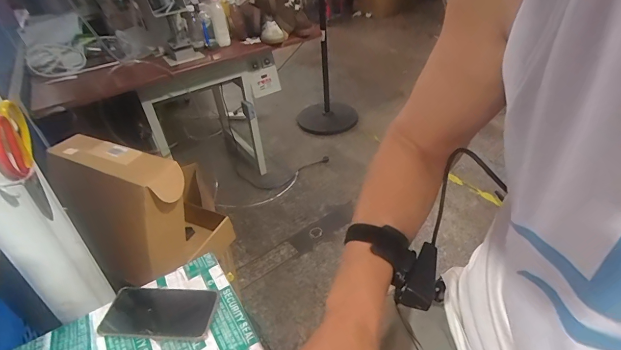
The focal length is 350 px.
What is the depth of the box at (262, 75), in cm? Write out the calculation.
Endpoints: (258, 56), (268, 95)
Physical size ≈ 19.3 cm
Size in pixels = √((268 − 258)² + (95 − 56)²) = 40 px
Distance from the camera = focal length × physical size / size in pixels = 350 × 19.3 / 40 = 168.9 cm
